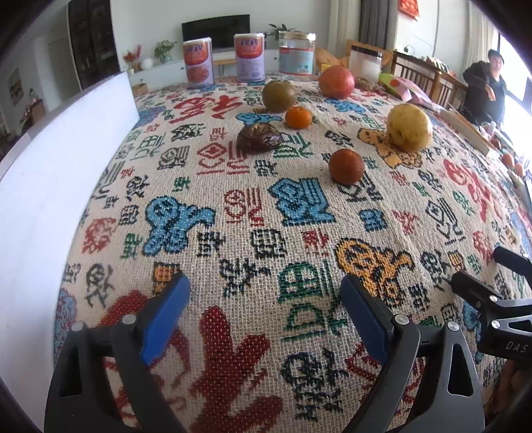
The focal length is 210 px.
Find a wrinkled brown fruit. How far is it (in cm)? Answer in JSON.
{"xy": [258, 137], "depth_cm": 18.0}
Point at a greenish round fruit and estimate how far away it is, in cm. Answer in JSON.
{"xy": [278, 95], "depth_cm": 23.3}
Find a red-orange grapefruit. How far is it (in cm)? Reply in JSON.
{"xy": [336, 81], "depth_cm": 27.6}
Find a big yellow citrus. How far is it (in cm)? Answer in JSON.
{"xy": [409, 127], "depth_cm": 17.4}
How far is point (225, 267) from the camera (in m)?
0.122
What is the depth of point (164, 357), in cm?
8.6
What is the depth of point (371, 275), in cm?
11.6
